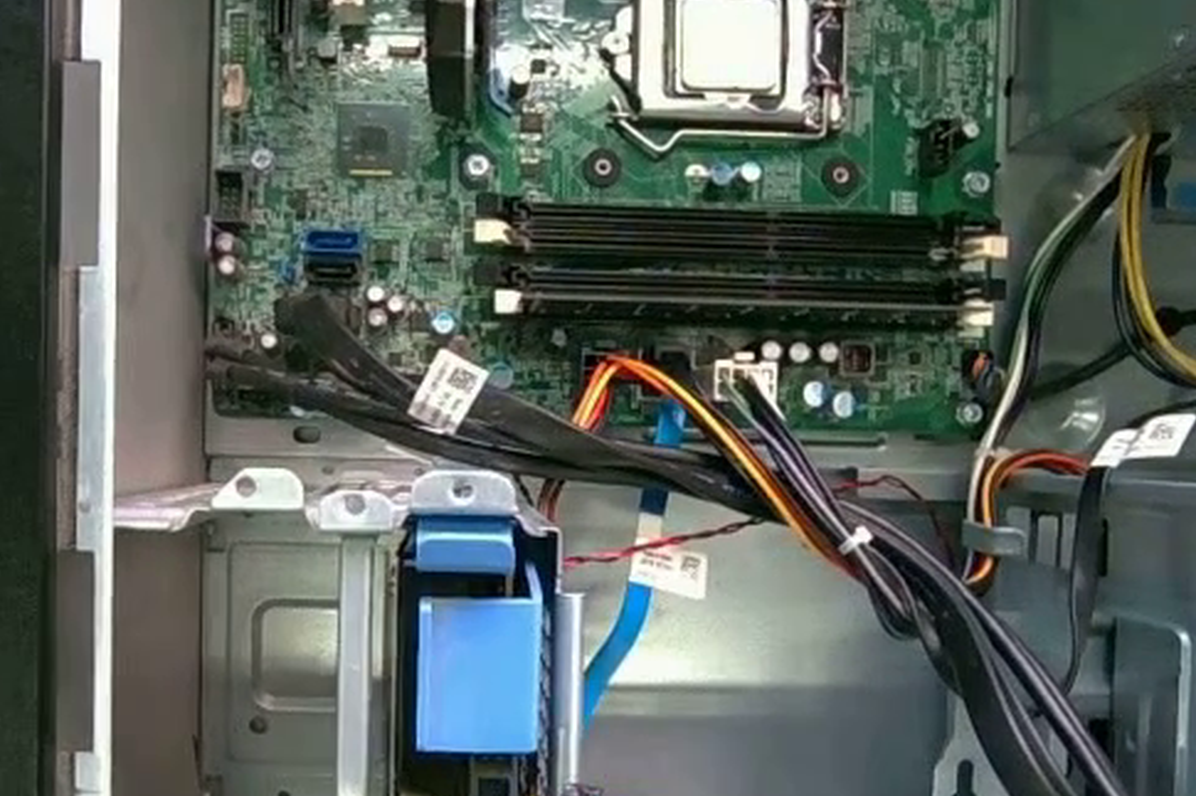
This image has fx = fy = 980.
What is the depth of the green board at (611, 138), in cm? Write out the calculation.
True span ≈ 24.1 cm
Edges: (220, 121), (994, 156)
Span in the image = √((994 - 220)² + (156 - 121)²) = 775 px
Depth = focal length · true span / span in the image = 980 · 24.1 / 775 = 30.5 cm
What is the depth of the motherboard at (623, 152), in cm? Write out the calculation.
True span ≈ 24.3 cm
Edges: (215, 152), (997, 152)
Span in the image = 997 - 215 = 782 px
Depth = focal length · true span / span in the image = 980 · 24.3 / 782 = 30.5 cm
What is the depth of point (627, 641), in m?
0.263
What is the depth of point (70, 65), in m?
0.147
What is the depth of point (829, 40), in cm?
30.0
